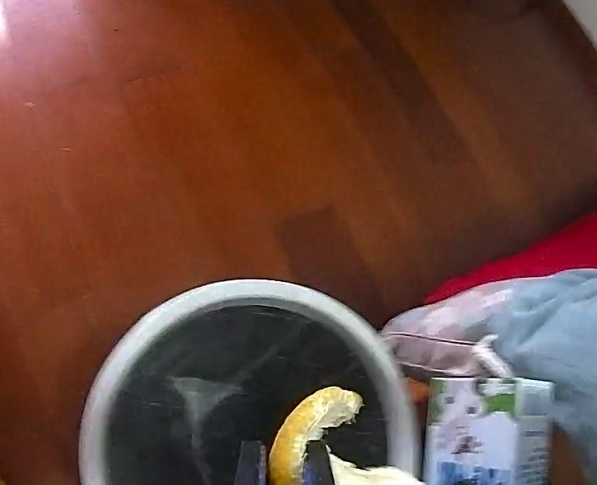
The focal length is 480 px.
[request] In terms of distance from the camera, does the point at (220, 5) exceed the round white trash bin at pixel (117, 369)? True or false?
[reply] true
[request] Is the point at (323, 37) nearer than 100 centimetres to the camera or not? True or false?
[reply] true
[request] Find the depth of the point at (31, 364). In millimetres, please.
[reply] It's about 481 millimetres away.
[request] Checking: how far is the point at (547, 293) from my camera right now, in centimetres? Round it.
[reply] It's about 29 centimetres away.
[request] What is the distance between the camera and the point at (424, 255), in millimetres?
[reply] It's roughly 767 millimetres from the lens.
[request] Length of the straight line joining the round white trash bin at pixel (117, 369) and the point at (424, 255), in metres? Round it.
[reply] About 0.59 metres, straight-line.
